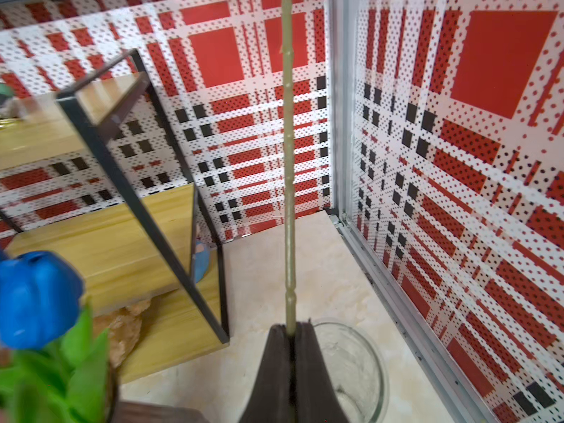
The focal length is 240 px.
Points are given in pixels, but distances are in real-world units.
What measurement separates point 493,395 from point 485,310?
127 millimetres

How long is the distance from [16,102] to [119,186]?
0.139 m

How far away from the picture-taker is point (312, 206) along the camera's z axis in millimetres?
606

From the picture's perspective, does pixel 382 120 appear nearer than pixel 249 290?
Yes

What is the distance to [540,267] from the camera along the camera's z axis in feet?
0.698

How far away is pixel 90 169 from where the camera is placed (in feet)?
1.435

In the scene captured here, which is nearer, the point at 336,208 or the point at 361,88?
the point at 361,88

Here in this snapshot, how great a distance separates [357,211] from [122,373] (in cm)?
52.3

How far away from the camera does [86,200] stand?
47.0cm

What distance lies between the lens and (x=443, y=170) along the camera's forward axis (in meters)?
0.289

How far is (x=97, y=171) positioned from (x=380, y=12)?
0.520 m

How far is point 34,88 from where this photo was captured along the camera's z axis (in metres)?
0.348

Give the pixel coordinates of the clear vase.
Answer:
(370,352)

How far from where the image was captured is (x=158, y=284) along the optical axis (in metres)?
0.285

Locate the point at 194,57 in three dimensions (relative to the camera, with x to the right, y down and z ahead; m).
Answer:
(-0.135, -0.225, 0.373)

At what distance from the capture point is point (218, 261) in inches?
20.16

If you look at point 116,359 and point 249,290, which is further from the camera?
point 249,290

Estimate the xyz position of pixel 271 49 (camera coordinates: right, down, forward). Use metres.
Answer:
(-0.016, -0.250, 0.394)
